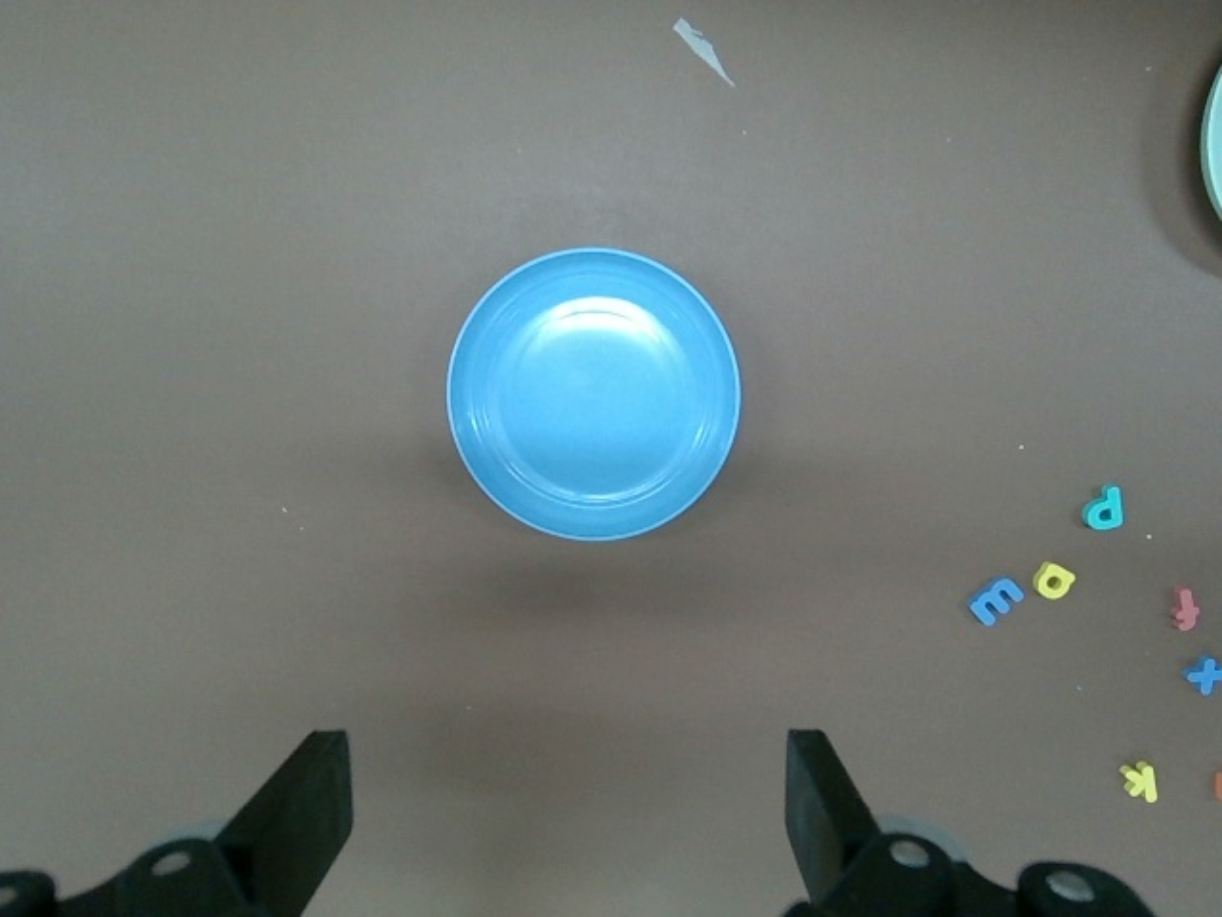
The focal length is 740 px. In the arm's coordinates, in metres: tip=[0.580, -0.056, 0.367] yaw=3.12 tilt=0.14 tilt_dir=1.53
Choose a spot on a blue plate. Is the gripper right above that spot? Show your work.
Blue plate: pixel (596, 396)
Going straight down, the gripper lands at: (602, 440)
Offset right in the image ≈ -0.003 m
Offset up in the image ≈ 0.031 m
Image right, in the arm's axes = (cos(yaw), sin(yaw)) = (cos(3.12), sin(3.12)) = (-1.000, 0.022)
Image up, in the arm's axes = (-sin(yaw), cos(yaw)) = (-0.022, -1.000)
Move = offset right × image right + offset up × image up = -0.003 × (-1.000, 0.022) + 0.031 × (-0.022, -1.000) = (0.002, -0.031) m
Goal = tip + move = (0.580, -0.056) + (0.002, -0.031) = (0.582, -0.087) m
Distance to move = √(0.002² + (-0.031)²) = 0.031 m
Lined up (within 0.02 m)? 0.031 ≥ 0.02, so no
